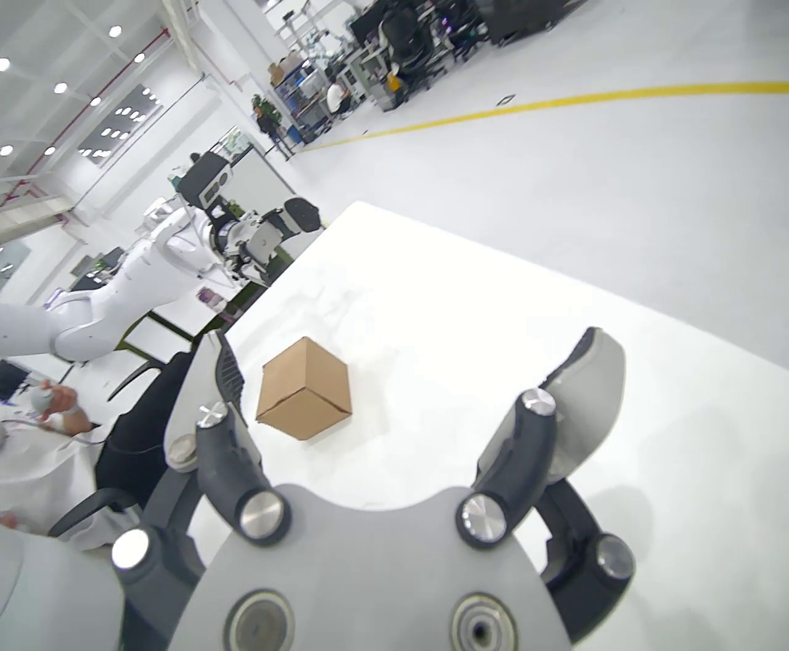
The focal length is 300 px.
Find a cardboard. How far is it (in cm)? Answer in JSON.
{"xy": [305, 392], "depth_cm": 32.5}
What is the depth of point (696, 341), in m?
0.200
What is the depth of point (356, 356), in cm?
42.3
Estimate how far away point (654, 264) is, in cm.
85.5
